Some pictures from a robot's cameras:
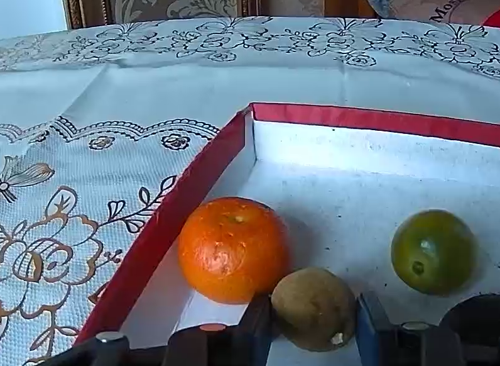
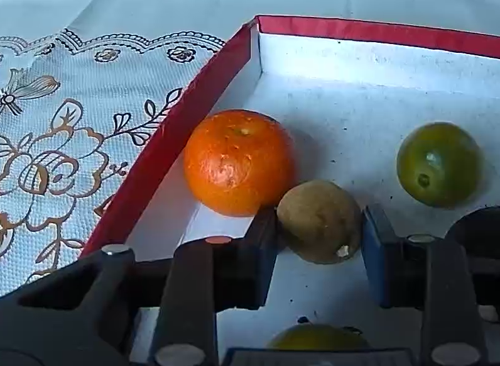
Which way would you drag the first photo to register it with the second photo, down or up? up
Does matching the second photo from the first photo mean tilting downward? yes
